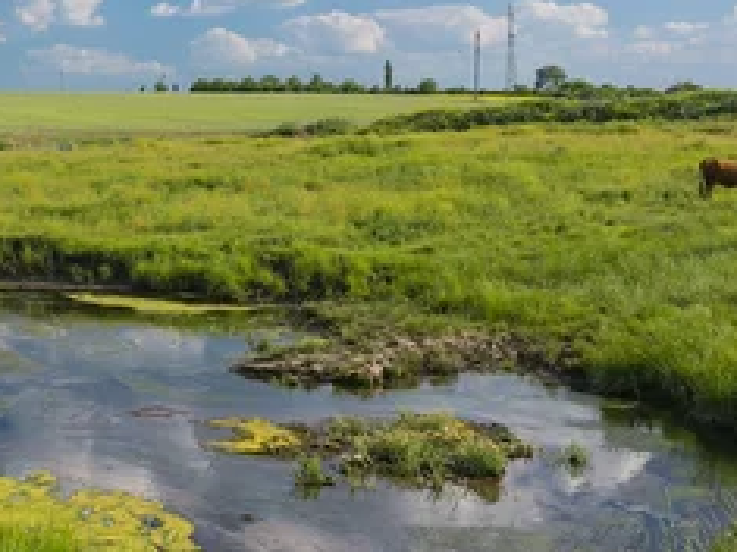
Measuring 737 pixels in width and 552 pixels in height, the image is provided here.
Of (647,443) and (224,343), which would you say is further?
(224,343)

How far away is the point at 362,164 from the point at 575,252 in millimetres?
14297

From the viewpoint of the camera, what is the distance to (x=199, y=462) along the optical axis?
1413cm

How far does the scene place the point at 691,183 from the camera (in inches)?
1333

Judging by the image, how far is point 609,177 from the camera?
35311 mm

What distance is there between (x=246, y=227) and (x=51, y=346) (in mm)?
10030

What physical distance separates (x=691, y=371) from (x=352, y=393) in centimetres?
483

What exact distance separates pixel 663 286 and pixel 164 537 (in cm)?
1402

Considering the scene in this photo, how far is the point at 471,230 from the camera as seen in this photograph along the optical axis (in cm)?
2929

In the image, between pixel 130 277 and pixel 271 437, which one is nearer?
pixel 271 437

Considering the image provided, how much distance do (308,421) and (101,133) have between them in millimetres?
64649

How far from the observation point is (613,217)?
30.0m

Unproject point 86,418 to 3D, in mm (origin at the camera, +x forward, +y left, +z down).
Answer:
(15836, 3925, 2009)

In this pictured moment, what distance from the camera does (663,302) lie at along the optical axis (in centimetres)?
2198

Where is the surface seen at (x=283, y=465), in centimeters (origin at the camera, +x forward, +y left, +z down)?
(1414, 105, 227)

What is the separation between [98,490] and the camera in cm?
1270

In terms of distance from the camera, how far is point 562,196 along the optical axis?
108ft

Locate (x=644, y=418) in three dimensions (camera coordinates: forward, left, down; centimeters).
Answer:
(1747, -378, 196)

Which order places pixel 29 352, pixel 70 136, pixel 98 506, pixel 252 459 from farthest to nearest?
pixel 70 136 > pixel 29 352 > pixel 252 459 > pixel 98 506

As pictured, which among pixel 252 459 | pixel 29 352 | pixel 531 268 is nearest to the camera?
pixel 252 459

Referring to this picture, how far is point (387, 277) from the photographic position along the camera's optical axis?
2559 cm

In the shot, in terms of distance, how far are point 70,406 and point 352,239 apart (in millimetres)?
13448

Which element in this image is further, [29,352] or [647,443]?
[29,352]
